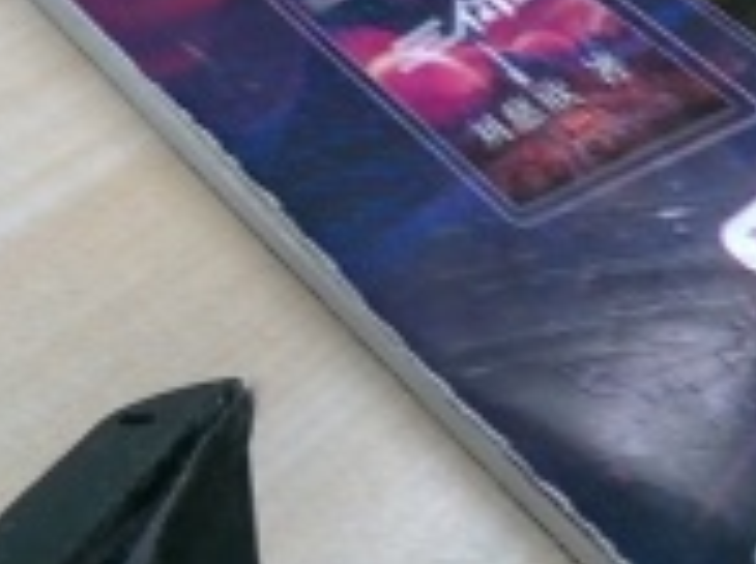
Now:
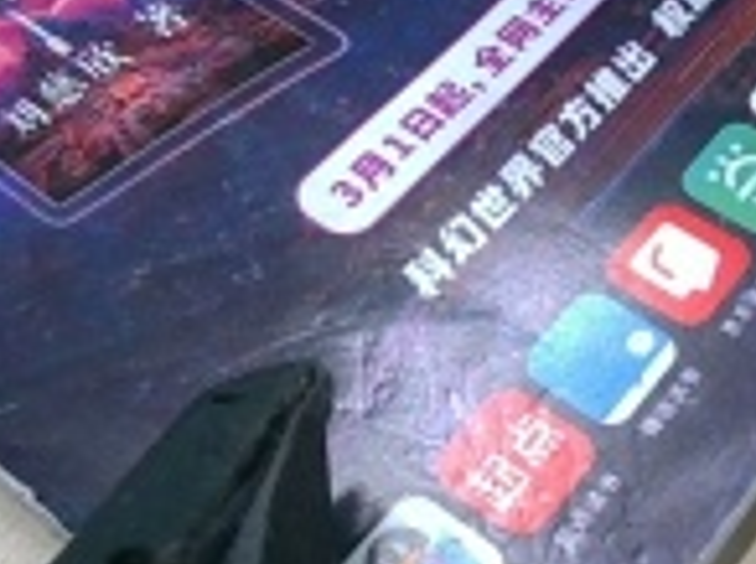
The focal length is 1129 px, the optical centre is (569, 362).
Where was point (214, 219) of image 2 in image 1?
[651, 242]
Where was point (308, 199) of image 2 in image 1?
[730, 239]
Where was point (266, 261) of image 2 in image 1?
[696, 285]
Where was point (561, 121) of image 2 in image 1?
out of view
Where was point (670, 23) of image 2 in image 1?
out of view
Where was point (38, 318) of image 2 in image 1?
[506, 301]
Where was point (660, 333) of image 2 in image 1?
out of view
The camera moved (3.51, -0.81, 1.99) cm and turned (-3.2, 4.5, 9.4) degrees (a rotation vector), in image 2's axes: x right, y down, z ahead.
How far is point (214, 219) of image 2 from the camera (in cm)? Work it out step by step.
In image 1: (651, 242)
Lens distortion: small
With the camera's turn undone = (651, 242) rotated by (3.2, -4.5, -9.4) degrees = (537, 174)
Shift in x = 537 - 214 = 323 px
Pixels from centre = 537 - 569 = -32 px
Depth = (focal length × move right - pixels from centre × move ahead) / shift = (1129 × 3.51 - (-32) × 1.99) / 323 = (3962.79 - (-63.68)) / 323 = 4026.47 / 323 = 12.5 cm
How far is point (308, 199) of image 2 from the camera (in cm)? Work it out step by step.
In image 1: (730, 239)
Lens distortion: small
With the camera's turn undone = (730, 239) rotated by (3.2, -4.5, -9.4) degrees = (614, 159)
Shift in x = 614 - 308 = 306 px
Pixels from centre = 614 - 569 = 45 px
Depth = (focal length × move right - pixels from centre × move ahead) / shift = (1129 × 3.51 - 45 × 1.99) / 306 = (3962.79 - 89.55) / 306 = 3873.24 / 306 = 12.7 cm
